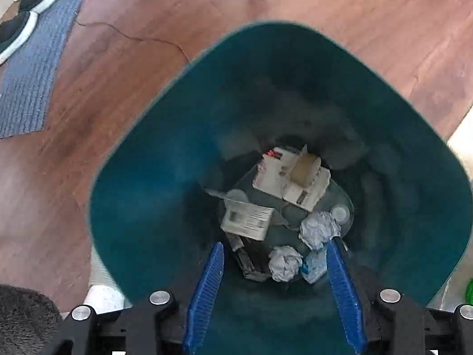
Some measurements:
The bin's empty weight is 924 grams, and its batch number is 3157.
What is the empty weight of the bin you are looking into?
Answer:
The bin's empty weight is 924 grams.
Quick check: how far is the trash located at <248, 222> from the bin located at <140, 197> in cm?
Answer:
18.4 centimeters
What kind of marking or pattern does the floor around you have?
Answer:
The floor has a reddish-brown wood-grain pattern.
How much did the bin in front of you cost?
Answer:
I can't tell what it cost from the photo.
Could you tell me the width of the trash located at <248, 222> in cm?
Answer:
4.7 centimeters
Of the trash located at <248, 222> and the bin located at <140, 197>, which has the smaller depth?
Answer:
the bin
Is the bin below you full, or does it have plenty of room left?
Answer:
It has plenty of room left, with only a few items at the bottom.
